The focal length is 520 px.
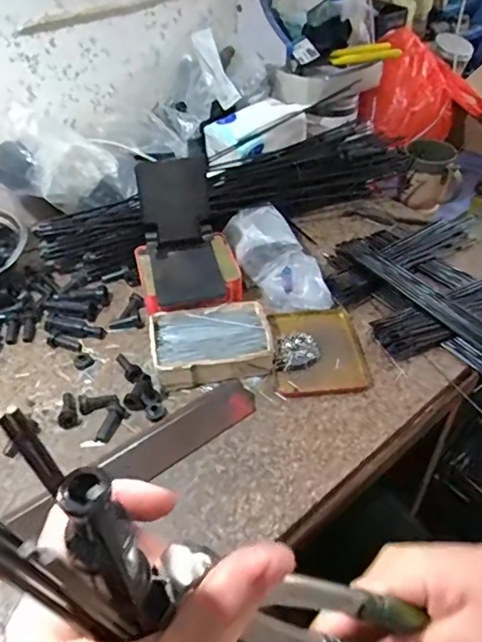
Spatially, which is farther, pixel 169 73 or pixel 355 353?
pixel 169 73

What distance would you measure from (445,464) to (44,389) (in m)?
0.929

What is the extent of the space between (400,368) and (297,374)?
0.115m

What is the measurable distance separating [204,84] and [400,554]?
756 millimetres

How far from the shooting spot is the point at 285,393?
55.4 cm

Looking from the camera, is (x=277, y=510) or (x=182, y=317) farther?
(x=182, y=317)

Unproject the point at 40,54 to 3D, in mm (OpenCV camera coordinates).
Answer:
(-289, -385, 731)

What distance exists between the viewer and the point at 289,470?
492mm

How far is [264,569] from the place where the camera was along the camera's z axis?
0.540 feet

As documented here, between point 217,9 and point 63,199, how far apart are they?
1.458ft

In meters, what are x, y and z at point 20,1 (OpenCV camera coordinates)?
(-0.297, -0.431, 0.680)

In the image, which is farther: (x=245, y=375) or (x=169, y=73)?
(x=169, y=73)

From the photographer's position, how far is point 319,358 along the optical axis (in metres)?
0.585

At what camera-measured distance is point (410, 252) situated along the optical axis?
70.4 cm

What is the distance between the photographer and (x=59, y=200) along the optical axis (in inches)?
28.28

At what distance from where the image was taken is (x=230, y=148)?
0.773 m

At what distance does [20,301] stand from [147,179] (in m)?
0.228

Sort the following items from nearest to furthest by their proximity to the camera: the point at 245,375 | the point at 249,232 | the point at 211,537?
the point at 211,537 < the point at 245,375 < the point at 249,232

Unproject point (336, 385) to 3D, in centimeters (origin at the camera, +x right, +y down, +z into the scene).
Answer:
(10.3, 6.9, 55.7)

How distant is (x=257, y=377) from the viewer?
22.45 inches

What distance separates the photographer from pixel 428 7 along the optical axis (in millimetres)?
1118

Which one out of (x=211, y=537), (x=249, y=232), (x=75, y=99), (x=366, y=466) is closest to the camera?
(x=211, y=537)

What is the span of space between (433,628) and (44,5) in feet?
2.702
